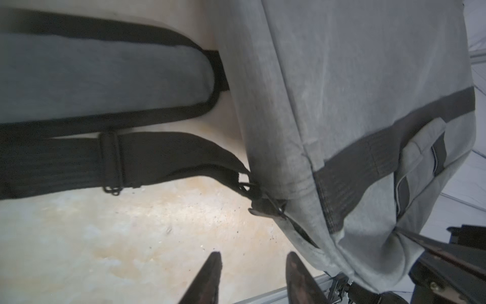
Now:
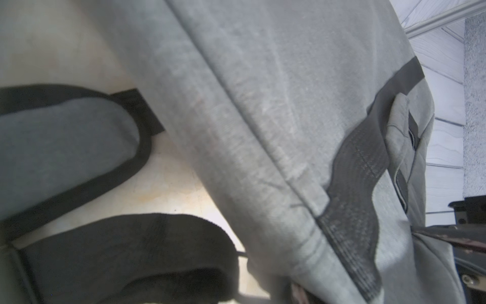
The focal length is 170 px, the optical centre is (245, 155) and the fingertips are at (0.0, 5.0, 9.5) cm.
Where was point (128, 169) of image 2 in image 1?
[199, 109]
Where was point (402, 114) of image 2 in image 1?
[430, 136]
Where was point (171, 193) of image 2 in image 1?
[221, 134]
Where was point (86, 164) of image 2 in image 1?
[178, 94]
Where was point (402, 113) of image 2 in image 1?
[431, 135]
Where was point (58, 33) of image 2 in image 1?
out of view
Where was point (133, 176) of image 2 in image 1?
[202, 115]
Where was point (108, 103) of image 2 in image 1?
[202, 56]
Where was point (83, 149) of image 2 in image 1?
[179, 83]
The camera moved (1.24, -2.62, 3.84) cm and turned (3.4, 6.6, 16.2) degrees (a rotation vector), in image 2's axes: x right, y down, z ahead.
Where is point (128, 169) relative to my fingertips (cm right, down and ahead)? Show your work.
Same point in image 1: (199, 109)
Lens distortion: small
Corrected for the turn = (199, 109) rotated by (-3.4, -6.6, -16.2) degrees = (168, 136)
Disparity in x = 168 - 128 = 40 px
Pixels from centre = 168 - 245 = -77 px
Depth = (focal length * move right - pixels from centre * move ahead) / disparity = (170 * 1.24 - (-77) * 3.84) / 40 = (210.8 - (-295.68)) / 40 = 506.48 / 40 = 12.7 cm
Right of the camera = (x - centre x) * depth / focal length = (128 - 245) * 12.7 / 170 = -8.7 cm
Down from the camera = (y - centre y) * depth / focal length = (169 - 155) * 12.7 / 170 = 1.0 cm
Offset = (right, down, depth) - fingertips = (-8.7, 1.0, 12.7) - (0.0, 5.0, 9.5) = (-8.7, -4.0, 3.2) cm
Between the fingers? no
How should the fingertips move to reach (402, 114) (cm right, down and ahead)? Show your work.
Same point in image 1: (430, 136)
Lens distortion: small
Corrected for the turn = (430, 136) rotated by (-3.4, -6.6, -16.2) degrees = (381, 105)
Disparity in x = 381 - 402 = -21 px
Pixels from centre = 381 - 245 = 136 px
Depth = (focal length * move right - pixels from centre * move ahead) / disparity = (170 * 1.24 - 136 * 3.84) / (-21) = (210.8 - 522.24) / (-21) = -311.44 / (-21) = 14.8 cm
Right of the camera: about 13.7 cm
Down from the camera: about -3.4 cm
Offset = (right, down, depth) - fingertips = (13.7, -3.4, 14.8) - (0.0, 5.0, 9.5) = (13.7, -8.4, 5.3) cm
Between the fingers? no
